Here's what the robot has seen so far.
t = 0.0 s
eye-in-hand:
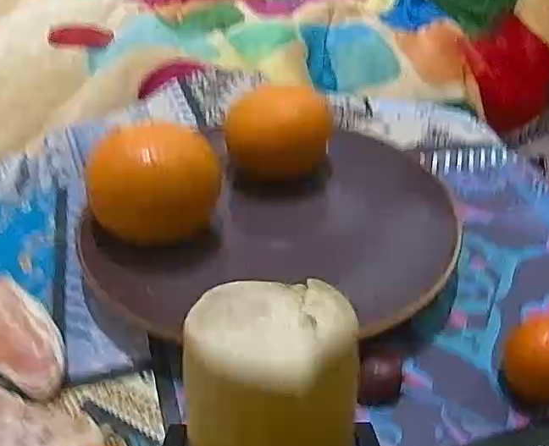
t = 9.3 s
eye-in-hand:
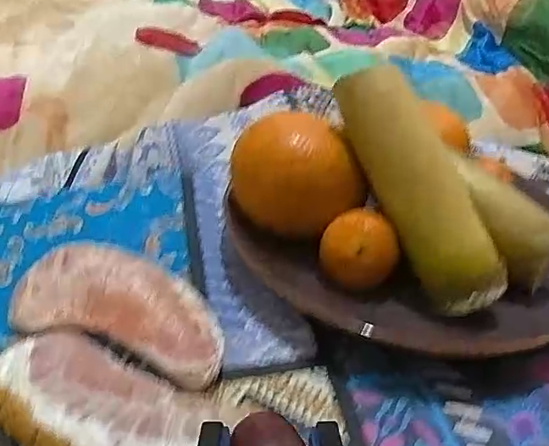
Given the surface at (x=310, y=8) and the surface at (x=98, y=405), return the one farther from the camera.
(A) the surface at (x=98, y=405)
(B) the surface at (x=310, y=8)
(B) the surface at (x=310, y=8)

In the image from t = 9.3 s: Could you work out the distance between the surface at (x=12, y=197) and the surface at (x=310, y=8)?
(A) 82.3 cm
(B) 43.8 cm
(A) 82.3 cm

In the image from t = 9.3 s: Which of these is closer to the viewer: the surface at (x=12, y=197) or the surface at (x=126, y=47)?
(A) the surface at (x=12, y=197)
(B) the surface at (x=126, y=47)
(A) the surface at (x=12, y=197)

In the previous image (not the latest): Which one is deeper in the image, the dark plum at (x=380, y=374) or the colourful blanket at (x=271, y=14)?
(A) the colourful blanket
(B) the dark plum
(A) the colourful blanket

